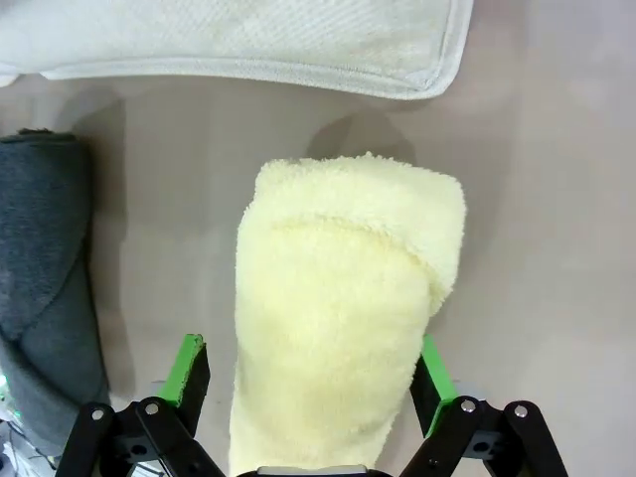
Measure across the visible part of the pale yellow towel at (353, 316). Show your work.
True size ≈ 6.3 cm
Edge pixels: (234, 312), (429, 319)
Apparent size = √((429 − 234)² + (319 − 312)²) = 195 px
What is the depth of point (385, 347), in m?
0.106
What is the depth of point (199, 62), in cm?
14.9
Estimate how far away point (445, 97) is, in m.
0.141
